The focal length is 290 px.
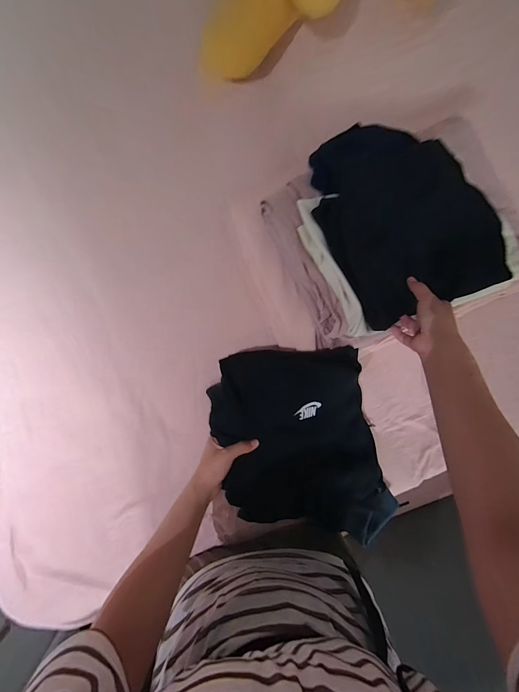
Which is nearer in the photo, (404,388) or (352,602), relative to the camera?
(352,602)

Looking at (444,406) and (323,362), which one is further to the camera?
(323,362)

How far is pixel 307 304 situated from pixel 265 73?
1.436 feet

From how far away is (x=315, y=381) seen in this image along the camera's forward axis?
520mm

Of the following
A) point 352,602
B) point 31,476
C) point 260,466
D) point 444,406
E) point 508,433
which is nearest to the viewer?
point 508,433

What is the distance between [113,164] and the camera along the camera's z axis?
0.522 meters

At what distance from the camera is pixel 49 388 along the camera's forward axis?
0.559 metres

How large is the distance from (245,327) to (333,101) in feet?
1.503

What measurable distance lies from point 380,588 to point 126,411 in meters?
0.861

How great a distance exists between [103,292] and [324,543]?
62.4 centimetres

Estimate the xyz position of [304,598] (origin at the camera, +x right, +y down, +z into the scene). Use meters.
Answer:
(0.058, 0.327, 0.370)

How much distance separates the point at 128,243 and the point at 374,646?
698mm

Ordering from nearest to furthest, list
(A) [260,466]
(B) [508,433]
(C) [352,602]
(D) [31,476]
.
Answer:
(B) [508,433] < (C) [352,602] < (A) [260,466] < (D) [31,476]

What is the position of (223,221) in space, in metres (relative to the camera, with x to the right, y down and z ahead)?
(-0.067, -0.231, 0.530)

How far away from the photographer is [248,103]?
0.531 metres

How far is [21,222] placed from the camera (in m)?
0.519

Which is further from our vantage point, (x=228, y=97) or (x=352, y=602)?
(x=228, y=97)

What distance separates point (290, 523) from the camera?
550 millimetres

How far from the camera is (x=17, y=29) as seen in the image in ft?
1.744

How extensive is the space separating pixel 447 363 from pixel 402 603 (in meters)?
0.817

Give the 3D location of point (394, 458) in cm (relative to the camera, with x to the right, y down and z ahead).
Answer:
(26.7, 22.4, 56.8)

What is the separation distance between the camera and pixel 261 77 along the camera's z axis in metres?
0.526

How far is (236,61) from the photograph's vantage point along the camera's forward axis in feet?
1.682
